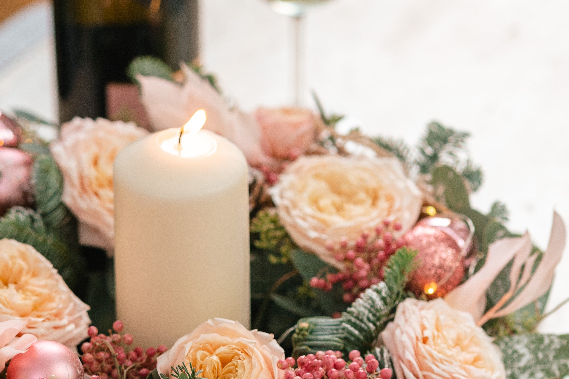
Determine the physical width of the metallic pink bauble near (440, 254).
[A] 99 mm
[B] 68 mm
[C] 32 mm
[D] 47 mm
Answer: D
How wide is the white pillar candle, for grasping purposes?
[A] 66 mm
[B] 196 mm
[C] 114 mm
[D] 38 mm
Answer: A
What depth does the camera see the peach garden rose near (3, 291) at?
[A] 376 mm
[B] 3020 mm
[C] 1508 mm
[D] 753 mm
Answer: D
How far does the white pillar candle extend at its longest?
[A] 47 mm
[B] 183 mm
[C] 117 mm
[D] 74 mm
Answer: C
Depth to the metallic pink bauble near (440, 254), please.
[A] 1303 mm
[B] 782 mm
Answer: B
